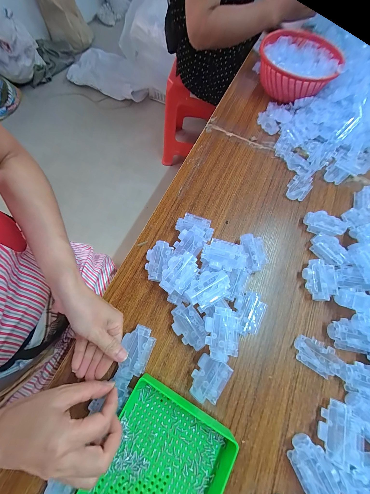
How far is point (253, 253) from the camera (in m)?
0.327
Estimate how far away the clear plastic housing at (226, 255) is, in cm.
30.3
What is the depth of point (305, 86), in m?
0.456
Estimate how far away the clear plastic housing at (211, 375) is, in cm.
27.5
